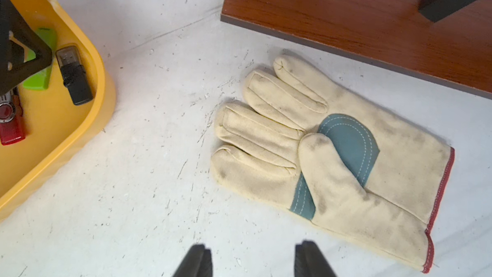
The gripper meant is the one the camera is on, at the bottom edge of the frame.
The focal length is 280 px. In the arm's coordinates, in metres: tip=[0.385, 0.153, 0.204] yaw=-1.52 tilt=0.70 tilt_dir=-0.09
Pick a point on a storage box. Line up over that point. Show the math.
Storage box: at (82, 132)
Spot straight below the gripper: (230, 201)
Gap right in the image: about -0.114 m
Gap up in the image: about 0.052 m
Image right, in the arm's axes = (cos(yaw), sin(yaw)) = (cos(-1.52), sin(-1.52)) = (0.051, -0.999)
Image up, in the arm's axes = (-sin(yaw), cos(yaw)) = (0.999, 0.051)
Move = gap right * image right + gap up * image up = -0.114 * (0.051, -0.999) + 0.052 * (0.999, 0.051) = (0.046, 0.117) m
Target = tip + move = (0.385, 0.153) + (0.046, 0.117) = (0.431, 0.270) m
Length of the move = sqrt(0.046^2 + 0.117^2) = 0.126 m
Lined up before moving (within 0.02 m)? 0.126 >= 0.02, so no
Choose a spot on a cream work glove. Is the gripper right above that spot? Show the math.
Cream work glove: at (332, 165)
Spot straight below the gripper: (230, 201)
Gap right in the image: about 0.099 m
Gap up in the image: about 0.032 m
Image right, in the arm's axes = (cos(yaw), sin(yaw)) = (cos(-1.52), sin(-1.52)) = (0.051, -0.999)
Image up, in the arm's axes = (-sin(yaw), cos(yaw)) = (0.999, 0.051)
Move = gap right * image right + gap up * image up = 0.099 * (0.051, -0.999) + 0.032 * (0.999, 0.051) = (0.037, -0.097) m
Target = tip + move = (0.385, 0.153) + (0.037, -0.097) = (0.422, 0.056) m
Length of the move = sqrt(0.037^2 + (-0.097)^2) = 0.104 m
Lined up (within 0.02 m)? 0.104 >= 0.02, so no
